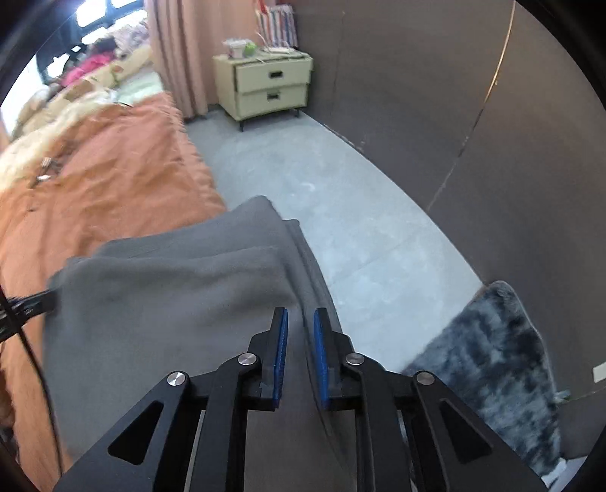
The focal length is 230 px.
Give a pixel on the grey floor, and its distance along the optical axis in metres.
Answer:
[341, 234], 0.960 metres

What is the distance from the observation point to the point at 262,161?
3.807 ft

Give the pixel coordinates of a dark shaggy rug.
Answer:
(492,360)

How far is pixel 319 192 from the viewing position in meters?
1.072

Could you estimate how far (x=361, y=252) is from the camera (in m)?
0.921

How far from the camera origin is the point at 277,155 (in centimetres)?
119.8

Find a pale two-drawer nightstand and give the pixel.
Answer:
(265, 83)

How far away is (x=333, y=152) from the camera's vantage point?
1.270 meters

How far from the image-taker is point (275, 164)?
3.779 feet

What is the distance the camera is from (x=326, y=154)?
1.254 meters

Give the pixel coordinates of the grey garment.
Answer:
[171, 303]
